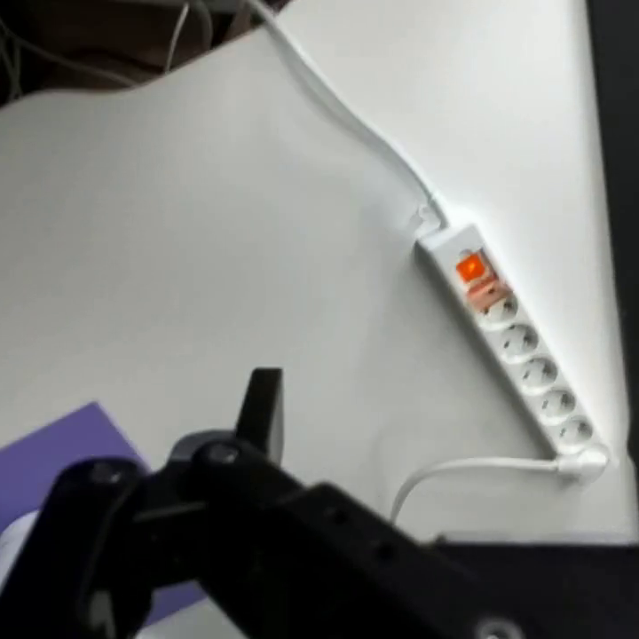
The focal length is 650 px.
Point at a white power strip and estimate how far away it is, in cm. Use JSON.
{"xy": [455, 247], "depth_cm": 56.2}
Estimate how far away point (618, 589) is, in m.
0.087
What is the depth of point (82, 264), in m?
0.548
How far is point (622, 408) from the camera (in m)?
0.699
